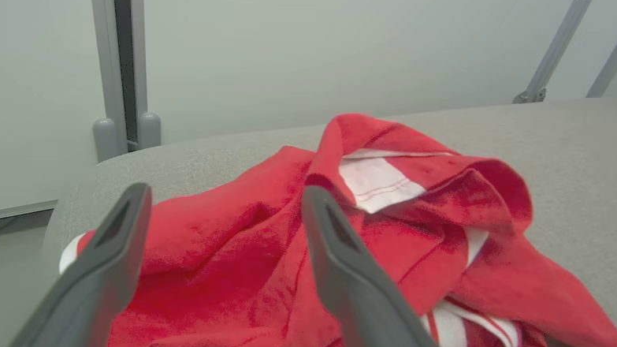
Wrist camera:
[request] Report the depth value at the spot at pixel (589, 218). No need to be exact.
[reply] Approximately 38 cm
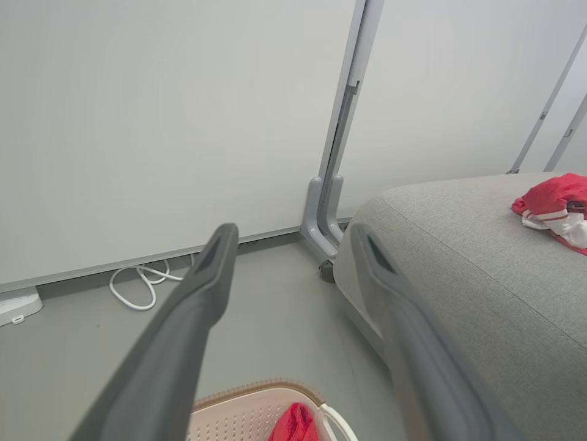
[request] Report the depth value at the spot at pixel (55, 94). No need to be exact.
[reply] Approximately 47 cm
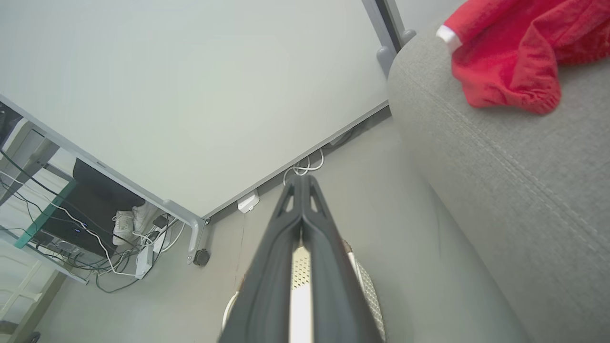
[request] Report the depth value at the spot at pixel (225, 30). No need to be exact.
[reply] Approximately 59 cm
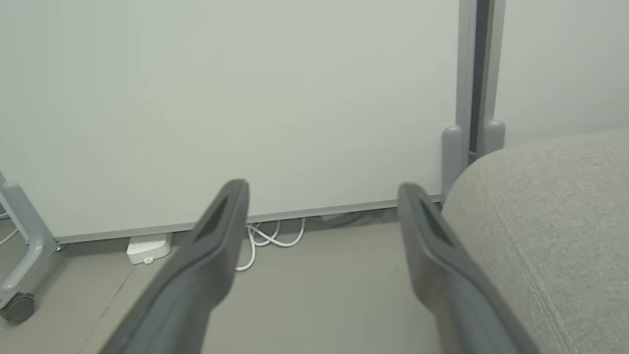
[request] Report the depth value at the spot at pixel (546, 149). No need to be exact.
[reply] Approximately 41 cm
